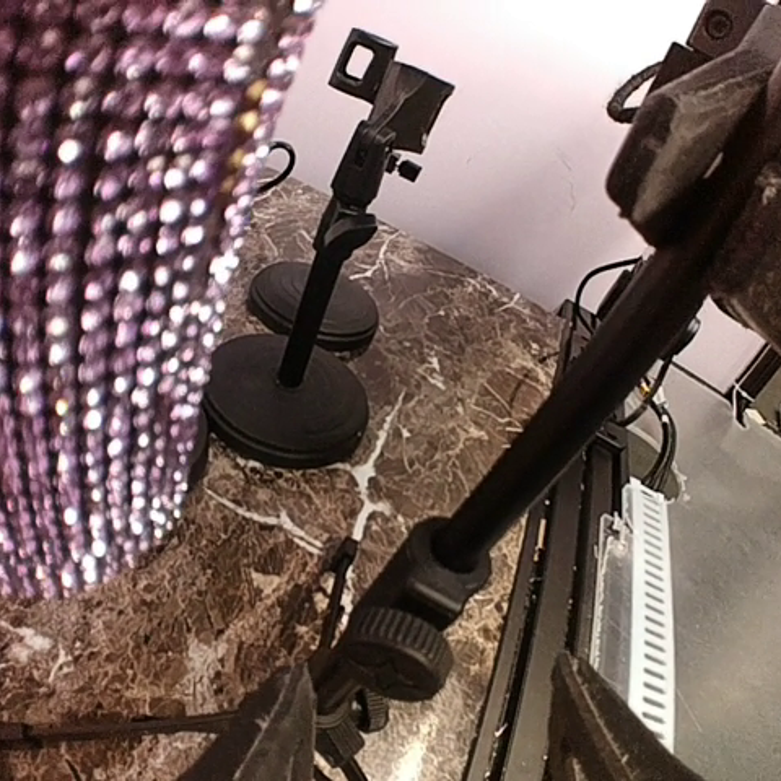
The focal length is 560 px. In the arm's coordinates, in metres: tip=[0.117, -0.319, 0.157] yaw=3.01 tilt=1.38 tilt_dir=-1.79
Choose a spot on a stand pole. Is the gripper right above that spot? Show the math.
Stand pole: pixel (563, 407)
Going straight down, the gripper lands at: (432, 688)
Error right in the image ≈ 0.001 m
Error up in the image ≈ 0.025 m
Image right, in the arm's axes = (cos(yaw), sin(yaw)) = (cos(3.01), sin(3.01)) = (-0.991, 0.131)
Image up, in the arm's axes = (-sin(yaw), cos(yaw)) = (-0.131, -0.991)
Move = error right × image right + error up × image up = 0.001 × (-0.991, 0.131) + 0.025 × (-0.131, -0.991) = (-0.004, -0.025) m
New position = tip + move = (0.117, -0.319) + (-0.004, -0.025) = (0.113, -0.344) m
Length of the move = √((-0.004)² + (-0.025)²) = 0.025 m
Lined up (within 0.02 m)? 0.025 ≥ 0.02, so no
